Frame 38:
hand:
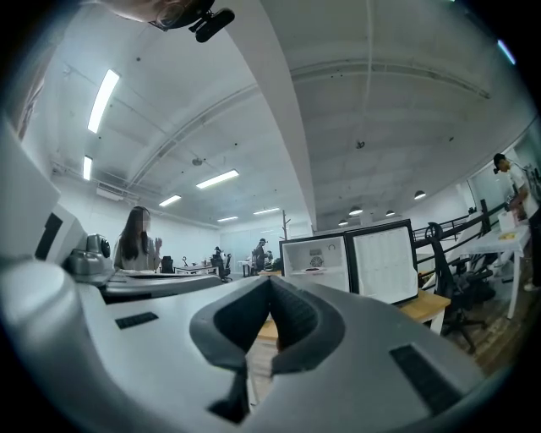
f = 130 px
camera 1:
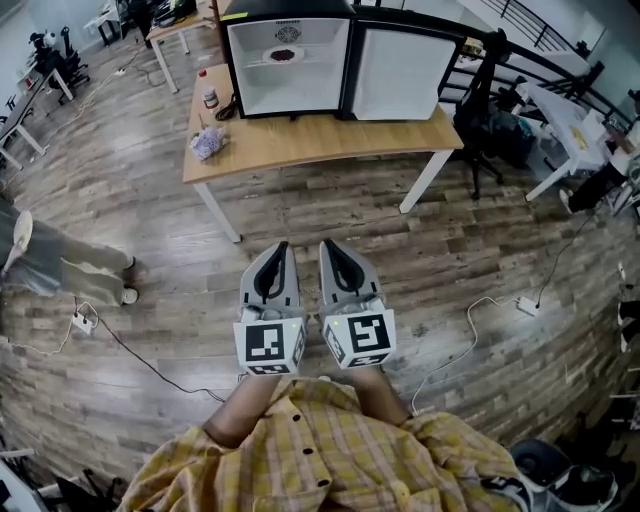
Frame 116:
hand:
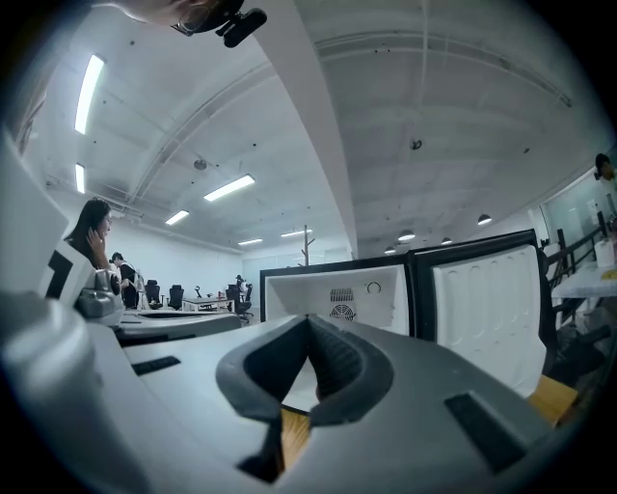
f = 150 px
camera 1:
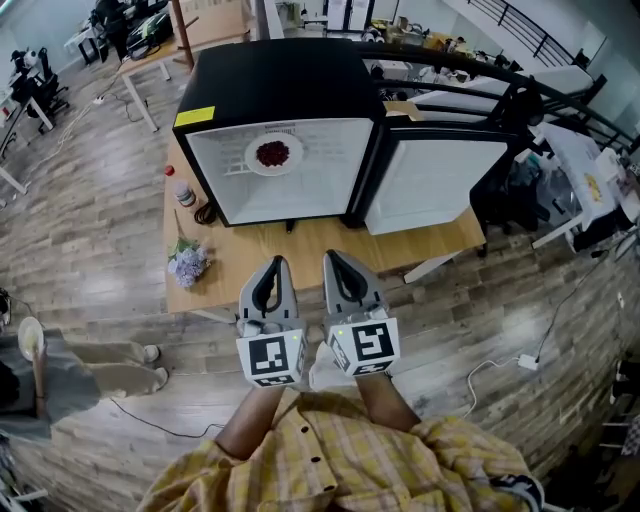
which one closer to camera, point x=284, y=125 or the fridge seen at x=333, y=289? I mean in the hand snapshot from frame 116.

Of the two, point x=284, y=125 and the fridge seen at x=333, y=289, the one nearest the camera is the fridge seen at x=333, y=289.

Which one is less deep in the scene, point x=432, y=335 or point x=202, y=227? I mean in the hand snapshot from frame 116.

Between point x=432, y=335 and point x=202, y=227, the one more in the foreground is point x=432, y=335.

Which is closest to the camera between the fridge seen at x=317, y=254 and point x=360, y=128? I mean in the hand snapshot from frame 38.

Between the fridge seen at x=317, y=254 and point x=360, y=128, the lens is nearest to the fridge seen at x=317, y=254.

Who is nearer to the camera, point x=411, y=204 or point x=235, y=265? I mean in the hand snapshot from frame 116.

Between point x=411, y=204 and point x=235, y=265, the lens is nearest to point x=411, y=204.

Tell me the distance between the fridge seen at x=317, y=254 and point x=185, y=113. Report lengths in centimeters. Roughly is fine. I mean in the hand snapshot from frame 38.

The Euclidean distance from the fridge seen at x=317, y=254 to point x=185, y=113 measures 273 centimetres.

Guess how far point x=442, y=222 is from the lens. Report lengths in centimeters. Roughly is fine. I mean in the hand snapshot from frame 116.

Measured from the camera, point x=442, y=222 is 476 centimetres away.

